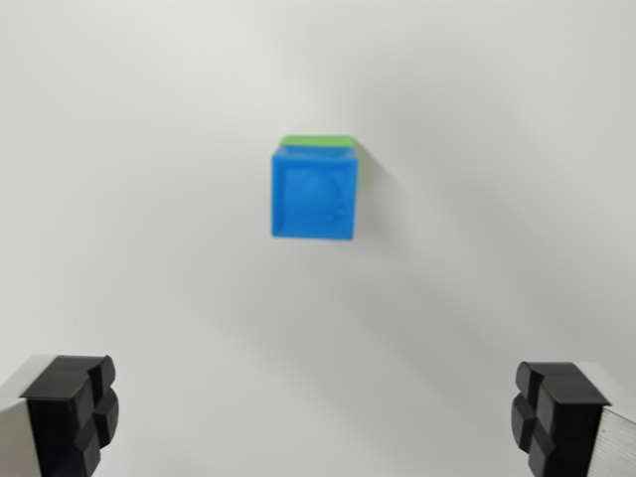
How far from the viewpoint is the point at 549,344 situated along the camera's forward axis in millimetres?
464

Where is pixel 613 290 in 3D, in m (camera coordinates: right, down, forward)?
(0.255, 0.045, 0.449)

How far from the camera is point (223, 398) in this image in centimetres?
48.0

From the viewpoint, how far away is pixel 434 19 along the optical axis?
0.385 metres

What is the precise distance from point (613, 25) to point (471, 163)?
0.145m

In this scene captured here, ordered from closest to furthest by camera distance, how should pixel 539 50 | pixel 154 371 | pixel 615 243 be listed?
pixel 539 50, pixel 615 243, pixel 154 371

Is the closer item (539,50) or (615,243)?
(539,50)

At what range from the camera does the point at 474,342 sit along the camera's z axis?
1.520 feet

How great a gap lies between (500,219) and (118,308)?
1.128 ft

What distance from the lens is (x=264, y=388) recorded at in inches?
18.74

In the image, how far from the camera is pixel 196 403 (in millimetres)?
481

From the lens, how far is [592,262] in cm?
44.2

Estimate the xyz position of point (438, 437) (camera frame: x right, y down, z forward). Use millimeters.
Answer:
(110, 192, 493)

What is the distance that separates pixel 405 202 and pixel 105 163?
0.250 meters

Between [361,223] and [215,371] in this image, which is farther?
[215,371]

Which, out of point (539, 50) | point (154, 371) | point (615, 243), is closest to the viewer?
point (539, 50)

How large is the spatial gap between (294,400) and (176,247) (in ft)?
0.599

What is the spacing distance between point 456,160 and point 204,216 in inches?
8.52

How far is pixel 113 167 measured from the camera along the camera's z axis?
41.6cm

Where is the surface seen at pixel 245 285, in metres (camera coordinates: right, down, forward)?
(-0.071, 0.040, 0.446)

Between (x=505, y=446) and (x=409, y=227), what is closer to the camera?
(x=409, y=227)

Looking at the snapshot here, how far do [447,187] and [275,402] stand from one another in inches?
10.09

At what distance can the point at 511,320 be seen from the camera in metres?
0.457
